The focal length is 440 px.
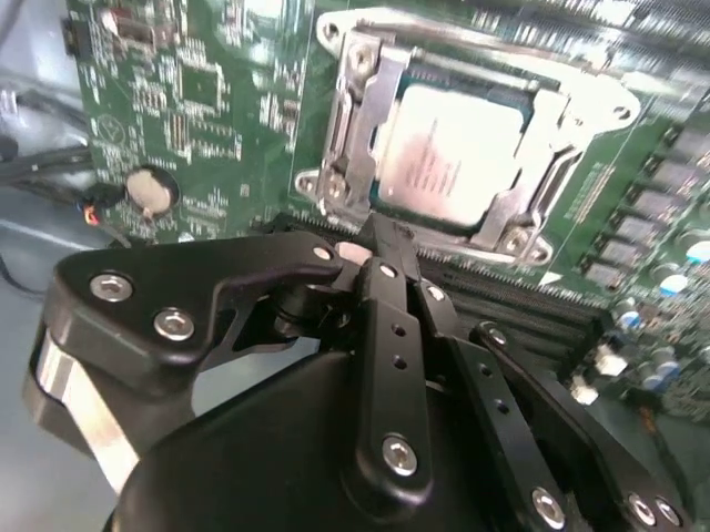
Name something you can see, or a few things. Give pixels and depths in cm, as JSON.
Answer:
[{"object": "green motherboard", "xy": [212, 100], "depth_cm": 16.4}, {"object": "metal-framed socket", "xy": [345, 123], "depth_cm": 15.1}, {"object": "cpu", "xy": [454, 153], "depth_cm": 14.7}]

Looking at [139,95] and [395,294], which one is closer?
[395,294]

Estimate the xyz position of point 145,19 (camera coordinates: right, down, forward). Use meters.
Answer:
(-0.070, -0.082, 0.146)

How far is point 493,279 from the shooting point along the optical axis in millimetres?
182

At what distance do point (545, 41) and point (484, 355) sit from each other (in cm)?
9.5

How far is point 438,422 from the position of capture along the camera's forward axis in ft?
0.272

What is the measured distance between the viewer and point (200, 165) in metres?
0.181

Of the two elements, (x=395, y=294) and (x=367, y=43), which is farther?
(x=367, y=43)

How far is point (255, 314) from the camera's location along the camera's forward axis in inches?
4.23

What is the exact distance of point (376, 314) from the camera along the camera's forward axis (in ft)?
0.308

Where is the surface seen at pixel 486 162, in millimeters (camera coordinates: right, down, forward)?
(45, -34, 147)

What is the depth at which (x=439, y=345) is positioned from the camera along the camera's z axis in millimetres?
104

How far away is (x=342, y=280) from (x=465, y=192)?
0.064 meters

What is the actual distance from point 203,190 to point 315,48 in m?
0.078

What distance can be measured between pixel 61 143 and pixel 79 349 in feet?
0.612

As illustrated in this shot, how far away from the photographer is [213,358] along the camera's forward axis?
0.093 m

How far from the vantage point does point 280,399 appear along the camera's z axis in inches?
2.82

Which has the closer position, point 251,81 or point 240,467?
point 240,467
